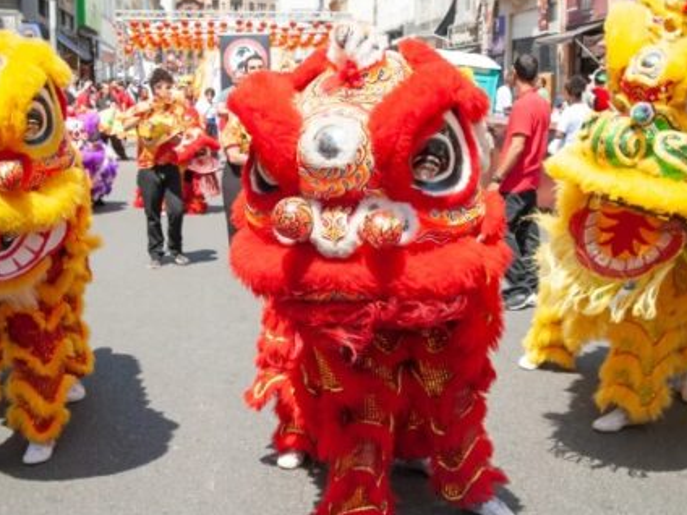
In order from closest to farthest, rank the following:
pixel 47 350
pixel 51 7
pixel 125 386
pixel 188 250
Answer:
pixel 47 350 → pixel 125 386 → pixel 188 250 → pixel 51 7

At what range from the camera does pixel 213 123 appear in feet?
67.9

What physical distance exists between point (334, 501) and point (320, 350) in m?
0.58

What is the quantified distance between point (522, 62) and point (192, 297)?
337 centimetres

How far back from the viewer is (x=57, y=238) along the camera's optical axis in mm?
4490

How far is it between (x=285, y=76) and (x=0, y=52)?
1.60m

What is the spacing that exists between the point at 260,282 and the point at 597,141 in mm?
1901

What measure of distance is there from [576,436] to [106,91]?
27.8m

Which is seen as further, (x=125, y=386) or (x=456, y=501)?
(x=125, y=386)

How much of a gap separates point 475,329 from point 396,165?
77 cm

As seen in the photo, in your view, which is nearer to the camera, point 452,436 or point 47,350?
point 452,436

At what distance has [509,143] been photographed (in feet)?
23.1

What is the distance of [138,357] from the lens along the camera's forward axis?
21.0 ft

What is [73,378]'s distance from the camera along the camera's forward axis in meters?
5.05

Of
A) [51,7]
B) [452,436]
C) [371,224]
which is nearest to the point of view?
[371,224]

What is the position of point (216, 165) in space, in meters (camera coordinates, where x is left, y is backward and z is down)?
(1.54, -11.61, -1.11)

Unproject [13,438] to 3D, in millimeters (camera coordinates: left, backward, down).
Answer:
(1672, -4894, 915)

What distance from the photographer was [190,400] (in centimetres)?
549

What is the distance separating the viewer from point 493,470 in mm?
3944

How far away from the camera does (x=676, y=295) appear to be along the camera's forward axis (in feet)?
15.5

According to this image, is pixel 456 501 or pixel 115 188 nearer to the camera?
pixel 456 501

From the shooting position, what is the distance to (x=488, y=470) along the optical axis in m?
3.90

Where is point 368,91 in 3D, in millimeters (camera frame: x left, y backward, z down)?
(-85, -3244, -561)
